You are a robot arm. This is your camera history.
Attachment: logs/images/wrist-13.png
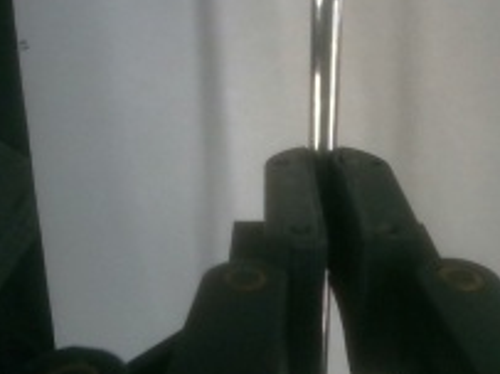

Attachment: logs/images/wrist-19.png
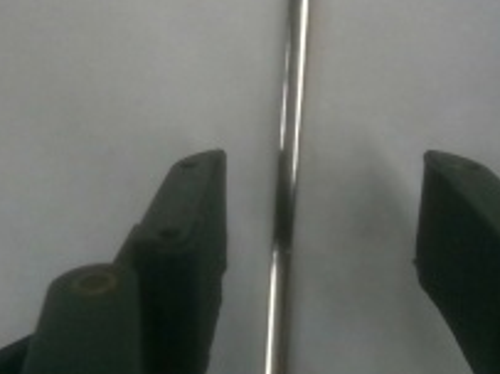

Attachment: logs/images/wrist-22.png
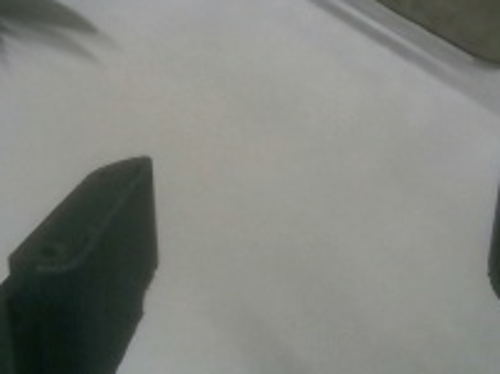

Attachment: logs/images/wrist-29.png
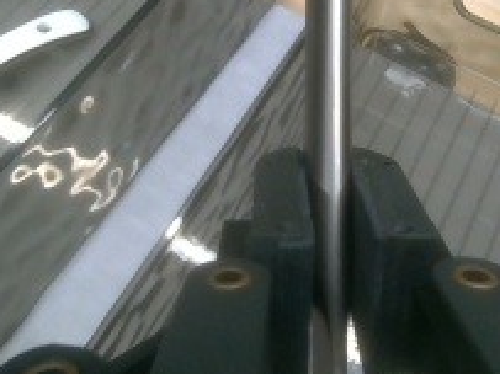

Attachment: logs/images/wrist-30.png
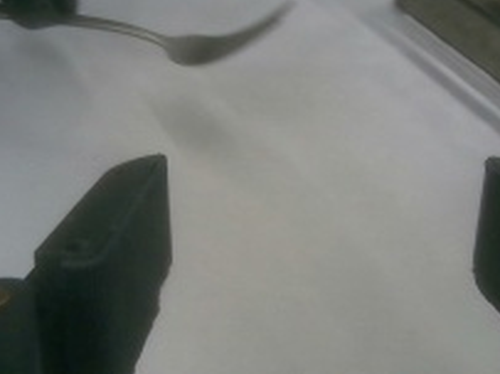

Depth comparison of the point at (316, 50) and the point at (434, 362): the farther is the point at (316, 50).
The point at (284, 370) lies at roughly 0.19 m from the camera.
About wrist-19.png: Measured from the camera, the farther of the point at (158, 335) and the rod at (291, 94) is the rod at (291, 94).
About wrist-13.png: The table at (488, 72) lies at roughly 0.17 m from the camera.
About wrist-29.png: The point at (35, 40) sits 0.23 m from the camera.
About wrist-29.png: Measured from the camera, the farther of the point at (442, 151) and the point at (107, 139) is the point at (442, 151).
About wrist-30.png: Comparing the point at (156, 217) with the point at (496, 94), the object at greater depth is the point at (496, 94).
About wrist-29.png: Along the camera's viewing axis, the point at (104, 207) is 0.21 m out.
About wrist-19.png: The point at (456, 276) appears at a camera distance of 0.08 m.
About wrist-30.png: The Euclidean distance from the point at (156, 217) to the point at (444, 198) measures 0.16 m.
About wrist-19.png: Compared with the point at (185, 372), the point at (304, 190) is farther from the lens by 0.05 m.
